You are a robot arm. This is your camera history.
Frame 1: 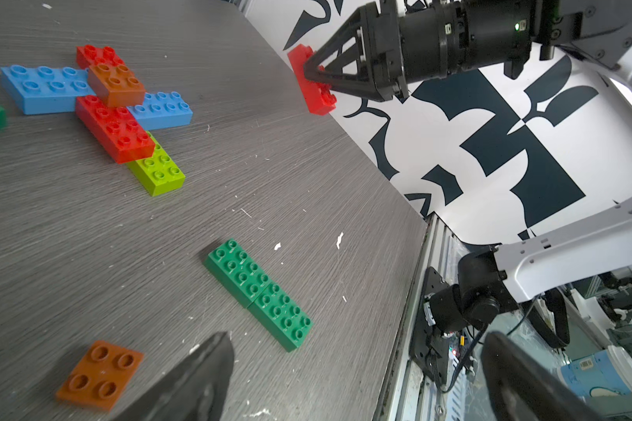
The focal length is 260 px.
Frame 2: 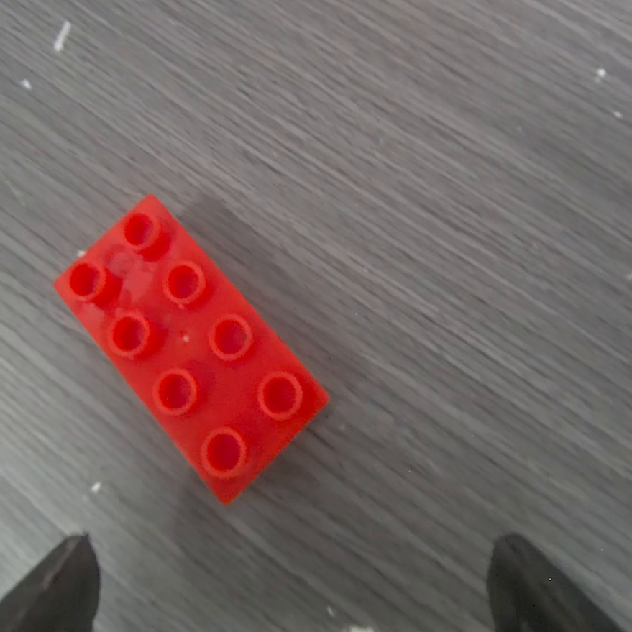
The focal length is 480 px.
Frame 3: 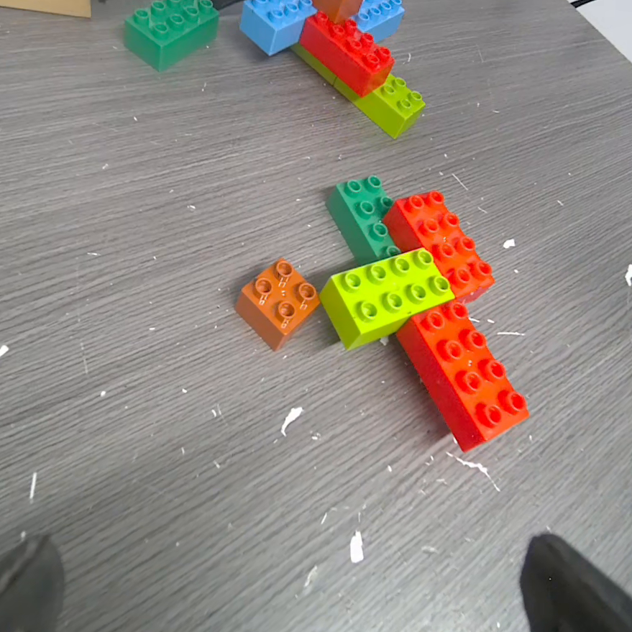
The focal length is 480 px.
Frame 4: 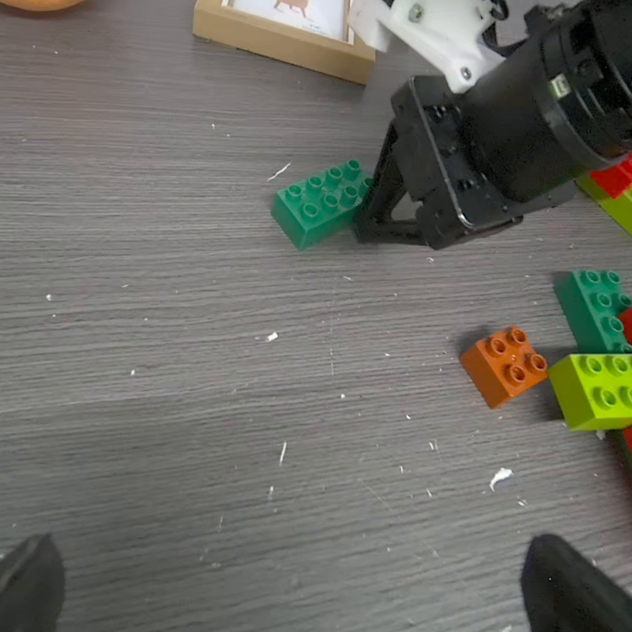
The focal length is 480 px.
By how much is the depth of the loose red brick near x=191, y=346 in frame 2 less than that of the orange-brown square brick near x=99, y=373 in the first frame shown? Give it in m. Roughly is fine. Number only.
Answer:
0.07
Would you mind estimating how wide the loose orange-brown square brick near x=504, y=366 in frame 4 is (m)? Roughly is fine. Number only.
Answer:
0.04
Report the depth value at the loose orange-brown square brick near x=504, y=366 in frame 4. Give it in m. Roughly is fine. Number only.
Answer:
0.26
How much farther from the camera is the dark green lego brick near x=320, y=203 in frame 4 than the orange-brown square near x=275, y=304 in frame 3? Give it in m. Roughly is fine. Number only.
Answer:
0.05
